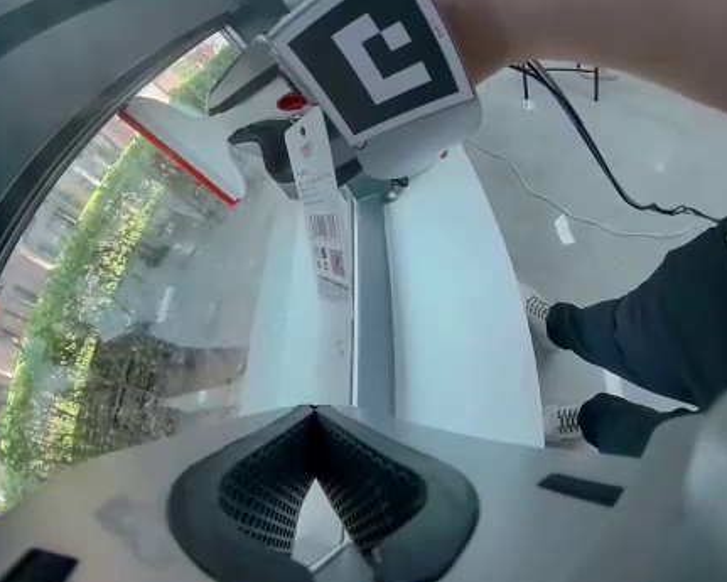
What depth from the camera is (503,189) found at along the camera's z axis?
1102 mm

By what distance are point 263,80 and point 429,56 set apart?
122 mm

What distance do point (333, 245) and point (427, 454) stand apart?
98mm

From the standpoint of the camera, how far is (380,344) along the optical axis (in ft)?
1.876

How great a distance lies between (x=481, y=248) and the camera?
62.0 cm

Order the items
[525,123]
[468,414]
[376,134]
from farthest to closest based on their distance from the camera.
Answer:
1. [525,123]
2. [468,414]
3. [376,134]

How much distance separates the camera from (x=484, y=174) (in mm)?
1168

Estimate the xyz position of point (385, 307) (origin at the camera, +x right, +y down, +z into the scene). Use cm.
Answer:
(5.2, 3.9, 60.3)

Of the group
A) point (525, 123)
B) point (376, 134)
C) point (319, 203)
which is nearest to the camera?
point (376, 134)

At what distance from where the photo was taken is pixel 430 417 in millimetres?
506

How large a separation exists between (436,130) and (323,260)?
0.082 meters

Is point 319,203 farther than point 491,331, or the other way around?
point 491,331

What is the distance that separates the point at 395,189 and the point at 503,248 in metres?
0.371

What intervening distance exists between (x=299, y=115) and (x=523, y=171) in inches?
52.91

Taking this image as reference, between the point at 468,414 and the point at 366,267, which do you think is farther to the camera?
the point at 366,267

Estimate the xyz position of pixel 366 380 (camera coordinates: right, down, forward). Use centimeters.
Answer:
(1.1, 19.5, 54.7)

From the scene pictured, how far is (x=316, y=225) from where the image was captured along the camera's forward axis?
0.130 metres

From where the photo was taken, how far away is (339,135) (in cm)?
10.1

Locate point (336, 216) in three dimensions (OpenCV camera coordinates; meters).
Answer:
(-0.012, -0.035, 0.116)

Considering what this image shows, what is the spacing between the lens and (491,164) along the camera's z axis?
3.868ft

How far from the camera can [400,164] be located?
0.107 m

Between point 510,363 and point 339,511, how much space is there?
521 millimetres

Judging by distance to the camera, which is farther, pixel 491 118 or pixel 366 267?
pixel 491 118
